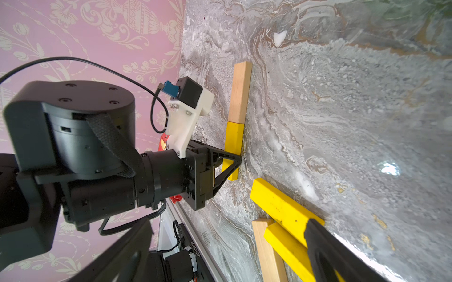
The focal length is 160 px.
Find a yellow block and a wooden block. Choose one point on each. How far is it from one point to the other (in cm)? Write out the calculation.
Yellow block: pixel (288, 213), depth ~ 18.2 cm
Wooden block: pixel (242, 68), depth ~ 24.7 cm
Difference in the image plane ~ 18.8 cm
Depth difference = 24.7 - 18.2 = 6.5 cm
Straight-line distance = sqrt(difference in the image plane**2 + depth difference**2) = sqrt(18.8**2 + 6.5**2) = 19.9 cm
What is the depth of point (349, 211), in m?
0.15
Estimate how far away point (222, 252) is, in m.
0.31
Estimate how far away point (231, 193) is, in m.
0.29
